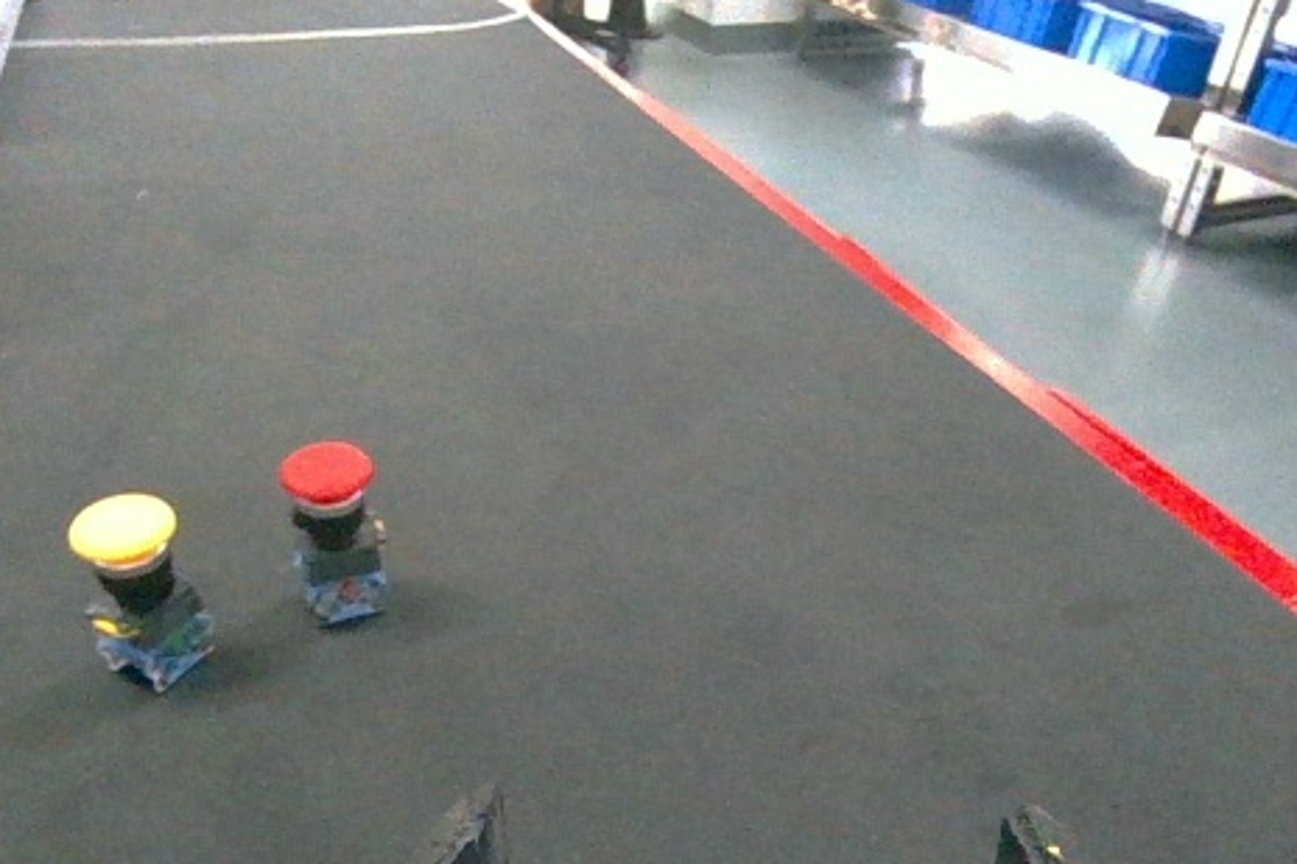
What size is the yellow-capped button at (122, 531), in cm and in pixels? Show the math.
Real span ≈ 3.9 cm
Opposite edges: (71, 531), (174, 531)
Span in the image = 174 − 71 = 103 px
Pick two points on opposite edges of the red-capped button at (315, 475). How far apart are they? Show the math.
Real span ≈ 3.8 cm
Opposite edges: (280, 475), (373, 475)
Span in the image = 373 − 280 = 93 px
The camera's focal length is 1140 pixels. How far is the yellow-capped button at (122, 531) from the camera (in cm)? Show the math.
Distance from the camera = focal length × real span ÷ span in the image = 1140 × 3.9 ÷ 103 = 43.2 cm
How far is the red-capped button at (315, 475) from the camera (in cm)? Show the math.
Distance from the camera = focal length × real span ÷ span in the image = 1140 × 3.8 ÷ 93 = 46.6 cm
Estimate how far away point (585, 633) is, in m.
0.527
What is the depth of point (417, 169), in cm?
99.5
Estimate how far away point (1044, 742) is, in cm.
49.3
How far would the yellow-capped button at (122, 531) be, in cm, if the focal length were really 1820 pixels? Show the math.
Distance from the camera = focal length × real span ÷ span in the image = 1820 × 3.9 ÷ 103 = 68.9 cm
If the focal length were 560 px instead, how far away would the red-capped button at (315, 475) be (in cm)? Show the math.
Distance from the camera = focal length × real span ÷ span in the image = 560 × 3.8 ÷ 93 = 22.9 cm
